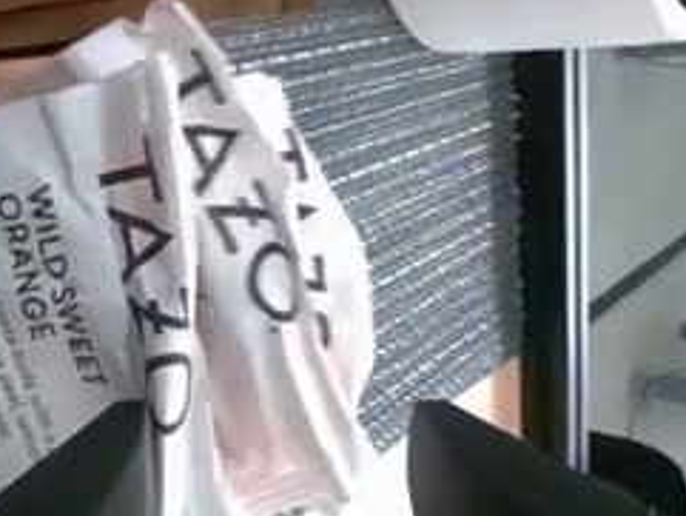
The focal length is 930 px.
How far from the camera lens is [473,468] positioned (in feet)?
0.287

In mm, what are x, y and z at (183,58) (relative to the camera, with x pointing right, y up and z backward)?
(-19, 23, -106)

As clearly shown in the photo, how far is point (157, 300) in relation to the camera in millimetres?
103

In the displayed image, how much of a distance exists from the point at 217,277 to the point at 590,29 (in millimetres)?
183

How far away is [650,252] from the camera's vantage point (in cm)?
301.2

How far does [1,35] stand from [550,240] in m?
0.264

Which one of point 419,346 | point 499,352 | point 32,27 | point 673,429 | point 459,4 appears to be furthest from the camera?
point 673,429

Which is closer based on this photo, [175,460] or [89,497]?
[89,497]

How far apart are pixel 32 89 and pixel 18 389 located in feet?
0.112

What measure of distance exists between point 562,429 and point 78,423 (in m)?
0.303

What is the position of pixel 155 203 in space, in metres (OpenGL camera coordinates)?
(-0.021, 0.006, -0.102)

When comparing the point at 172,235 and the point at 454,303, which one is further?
the point at 454,303

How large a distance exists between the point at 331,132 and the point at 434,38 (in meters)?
0.051

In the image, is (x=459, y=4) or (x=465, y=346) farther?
(x=465, y=346)

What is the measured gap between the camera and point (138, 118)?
10.1 cm

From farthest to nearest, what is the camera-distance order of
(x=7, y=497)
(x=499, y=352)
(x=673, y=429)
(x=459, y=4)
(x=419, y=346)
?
(x=673, y=429) → (x=499, y=352) → (x=419, y=346) → (x=459, y=4) → (x=7, y=497)

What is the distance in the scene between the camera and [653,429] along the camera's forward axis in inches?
124.10

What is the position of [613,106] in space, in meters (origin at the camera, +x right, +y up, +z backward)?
(0.726, 0.412, -2.674)

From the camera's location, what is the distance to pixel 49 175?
99 mm

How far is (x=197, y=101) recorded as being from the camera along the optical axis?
10.5cm

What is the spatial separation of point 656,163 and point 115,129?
3.058m

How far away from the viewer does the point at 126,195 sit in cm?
10.1

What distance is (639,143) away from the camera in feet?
9.321
